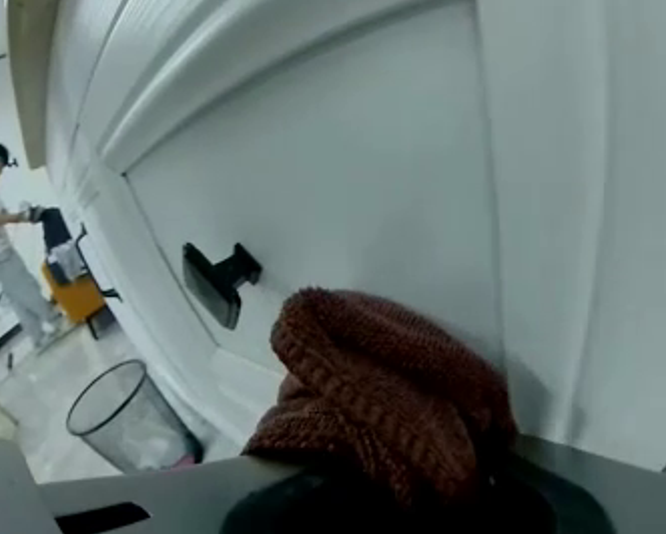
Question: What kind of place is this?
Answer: An indoor room with a pale floor.

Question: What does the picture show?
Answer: A brown-red textured cloth is held against a white panelled surface with a dark handle or knob, with a mesh bin and a person in the background.

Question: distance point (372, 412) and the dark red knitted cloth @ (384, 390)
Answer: 0.007 metres

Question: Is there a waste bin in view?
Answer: Yes, on the floor.

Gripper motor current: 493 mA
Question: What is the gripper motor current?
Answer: The gripper motor current is 493 mA.

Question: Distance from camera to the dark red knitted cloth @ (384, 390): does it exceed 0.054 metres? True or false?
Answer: True

